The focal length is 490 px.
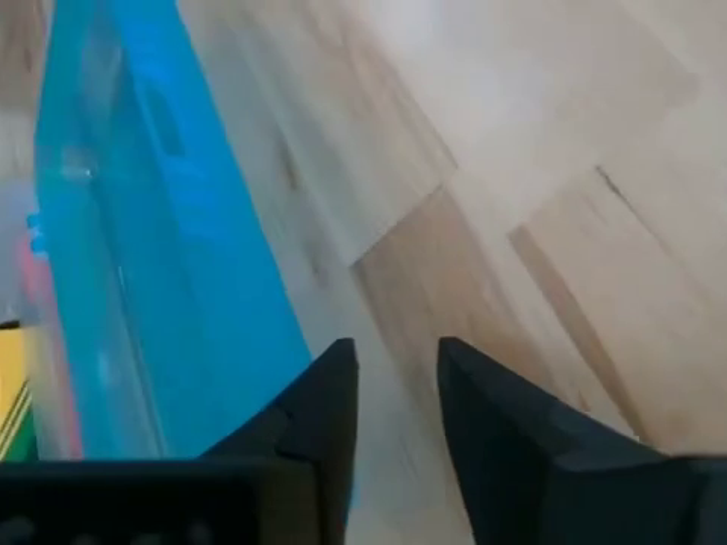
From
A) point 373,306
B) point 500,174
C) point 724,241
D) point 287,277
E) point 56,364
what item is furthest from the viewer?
point 56,364

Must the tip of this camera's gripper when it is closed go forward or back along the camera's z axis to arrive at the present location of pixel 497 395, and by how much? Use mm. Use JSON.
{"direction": "back", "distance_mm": 34}

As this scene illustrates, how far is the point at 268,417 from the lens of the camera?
0.068 metres

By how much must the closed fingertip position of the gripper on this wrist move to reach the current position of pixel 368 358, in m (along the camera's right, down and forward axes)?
(-0.007, 0.006, 0.032)

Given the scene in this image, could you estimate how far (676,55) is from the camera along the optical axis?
9.8 centimetres

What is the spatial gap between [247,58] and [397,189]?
93 mm

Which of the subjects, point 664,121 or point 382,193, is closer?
point 664,121

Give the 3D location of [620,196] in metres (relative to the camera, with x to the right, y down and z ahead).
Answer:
(0.054, -0.016, 0.103)

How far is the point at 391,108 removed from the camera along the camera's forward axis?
14.2 cm

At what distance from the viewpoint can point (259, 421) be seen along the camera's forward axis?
67mm

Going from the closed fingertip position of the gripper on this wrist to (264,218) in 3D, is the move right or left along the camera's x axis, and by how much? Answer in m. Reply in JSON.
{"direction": "left", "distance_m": 0.044}

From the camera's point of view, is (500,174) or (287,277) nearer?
(500,174)

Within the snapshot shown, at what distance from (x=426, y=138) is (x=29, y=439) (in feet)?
0.703

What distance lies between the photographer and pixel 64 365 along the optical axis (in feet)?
0.675

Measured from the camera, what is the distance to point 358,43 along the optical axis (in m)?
0.151

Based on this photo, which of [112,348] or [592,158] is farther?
[112,348]

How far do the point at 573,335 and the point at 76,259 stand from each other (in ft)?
0.728

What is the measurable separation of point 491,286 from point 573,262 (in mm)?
20

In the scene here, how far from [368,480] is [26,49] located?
1.330 ft

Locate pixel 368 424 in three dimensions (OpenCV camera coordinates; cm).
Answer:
(0.1, 4.3, 13.9)

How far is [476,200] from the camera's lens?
0.405 feet

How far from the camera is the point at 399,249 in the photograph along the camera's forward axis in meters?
0.137

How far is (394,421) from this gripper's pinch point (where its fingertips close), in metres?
0.033

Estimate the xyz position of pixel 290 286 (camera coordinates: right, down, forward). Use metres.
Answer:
(-0.025, 0.005, 0.163)

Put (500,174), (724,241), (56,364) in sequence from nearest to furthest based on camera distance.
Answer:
(724,241)
(500,174)
(56,364)

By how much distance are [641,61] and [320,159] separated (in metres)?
0.092

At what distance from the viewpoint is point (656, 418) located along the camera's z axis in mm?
96
